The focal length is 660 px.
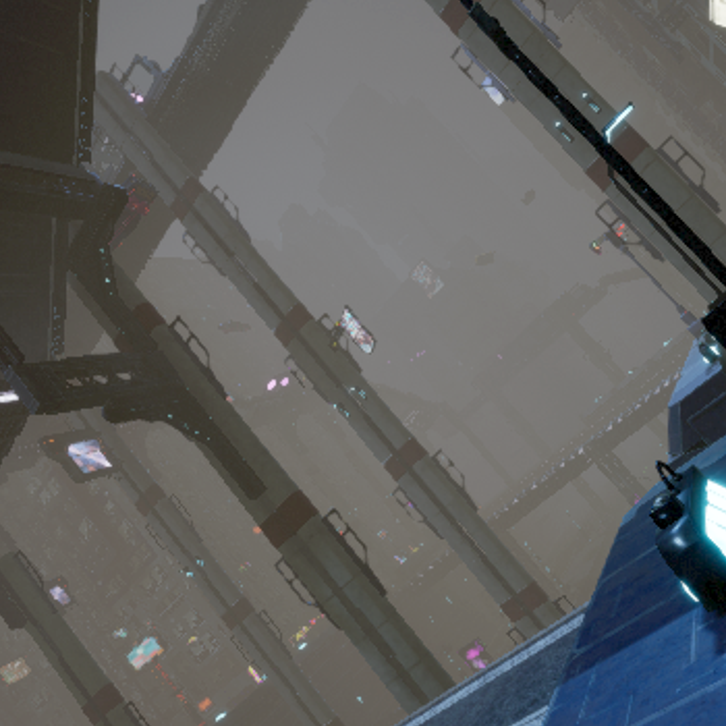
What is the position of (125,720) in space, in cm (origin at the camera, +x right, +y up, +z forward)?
(-1105, -1663, 2853)

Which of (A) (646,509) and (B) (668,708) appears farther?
(A) (646,509)

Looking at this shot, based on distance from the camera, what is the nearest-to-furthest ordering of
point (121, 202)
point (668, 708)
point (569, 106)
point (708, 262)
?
point (668, 708), point (708, 262), point (569, 106), point (121, 202)

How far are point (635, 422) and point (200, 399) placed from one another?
155ft

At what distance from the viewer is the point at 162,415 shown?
22.6 meters

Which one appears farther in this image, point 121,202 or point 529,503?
point 529,503

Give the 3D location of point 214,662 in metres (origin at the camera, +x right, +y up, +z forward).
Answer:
(-16.49, -33.40, 69.21)

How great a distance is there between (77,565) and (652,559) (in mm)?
80167

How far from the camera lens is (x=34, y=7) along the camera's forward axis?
72.4 ft

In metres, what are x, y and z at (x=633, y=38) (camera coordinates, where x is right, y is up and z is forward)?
(25.36, 29.40, 67.99)

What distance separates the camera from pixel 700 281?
26299 mm

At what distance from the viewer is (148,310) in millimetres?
25081

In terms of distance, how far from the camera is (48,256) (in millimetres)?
25149

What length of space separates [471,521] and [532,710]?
22122mm

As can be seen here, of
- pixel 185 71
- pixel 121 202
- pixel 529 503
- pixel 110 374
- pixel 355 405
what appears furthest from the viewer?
pixel 529 503

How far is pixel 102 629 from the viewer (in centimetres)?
7245

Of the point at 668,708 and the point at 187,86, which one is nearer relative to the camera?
the point at 668,708

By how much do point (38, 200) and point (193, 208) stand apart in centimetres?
1458

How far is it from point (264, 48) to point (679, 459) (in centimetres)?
3521

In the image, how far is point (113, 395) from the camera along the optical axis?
70.3 feet

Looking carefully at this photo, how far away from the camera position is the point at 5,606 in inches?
1193

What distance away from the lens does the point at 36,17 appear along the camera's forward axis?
2216 centimetres

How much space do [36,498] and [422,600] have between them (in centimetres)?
4512
